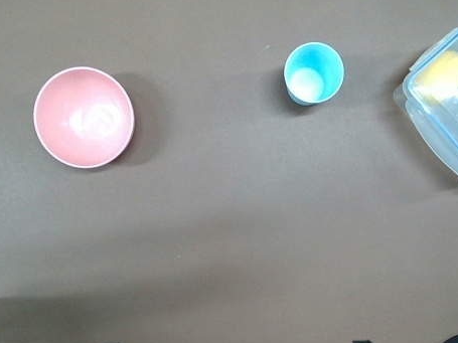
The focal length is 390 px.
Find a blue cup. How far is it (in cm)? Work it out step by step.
Location: (313, 72)
Endpoints: (306, 43), (321, 101)
Size in the image = √((321 − 306)² + (101 − 43)²) = 60 px
Physical size ≈ 8.5 cm
Distance from the camera = focal length × physical size ÷ size in the image = 390 × 8.5 ÷ 60 = 55.2 cm
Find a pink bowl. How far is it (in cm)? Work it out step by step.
Location: (85, 120)
Endpoints: (84, 67), (84, 167)
Size in the image = 167 − 67 = 100 px
Physical size ≈ 13.6 cm
Distance from the camera = focal length × physical size ÷ size in the image = 390 × 13.6 ÷ 100 = 53.0 cm
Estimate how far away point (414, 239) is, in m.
0.60
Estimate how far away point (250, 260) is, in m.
0.59
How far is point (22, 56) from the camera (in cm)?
56.2
